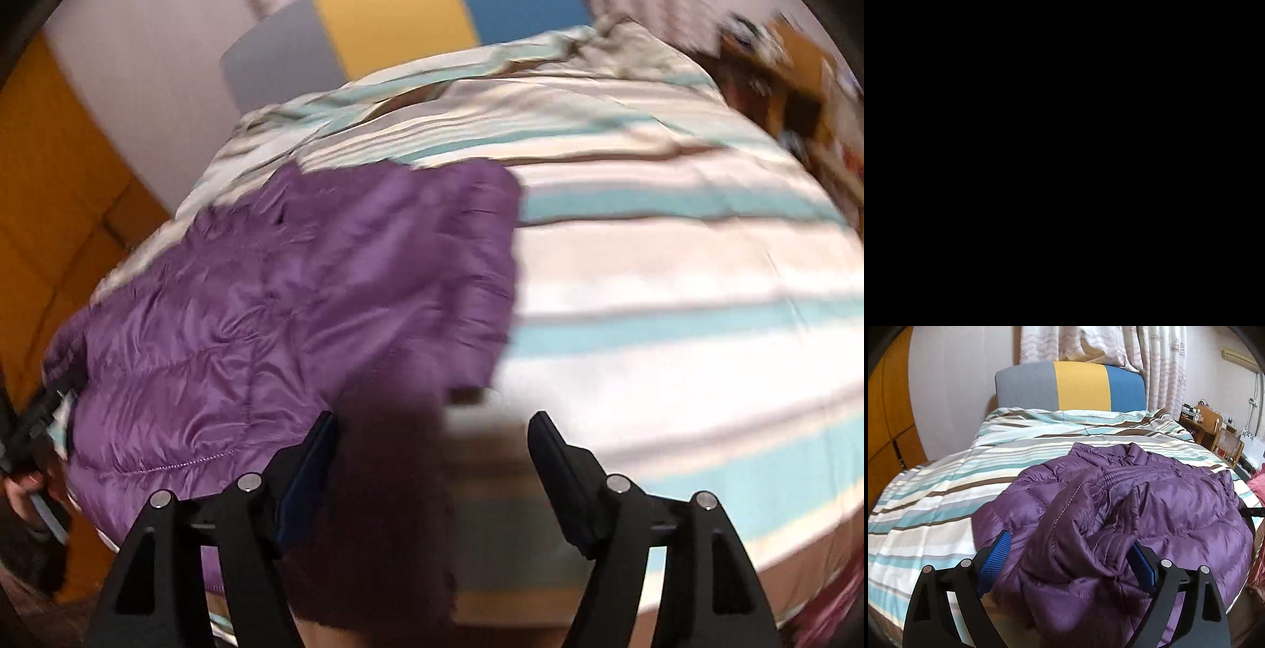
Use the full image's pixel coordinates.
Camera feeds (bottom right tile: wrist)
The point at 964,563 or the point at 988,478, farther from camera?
point at 988,478
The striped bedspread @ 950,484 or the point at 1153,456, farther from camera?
point at 1153,456
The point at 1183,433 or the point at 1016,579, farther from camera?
point at 1183,433
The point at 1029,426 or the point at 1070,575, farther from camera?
point at 1029,426
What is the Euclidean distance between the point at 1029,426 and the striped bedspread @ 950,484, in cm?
45.5
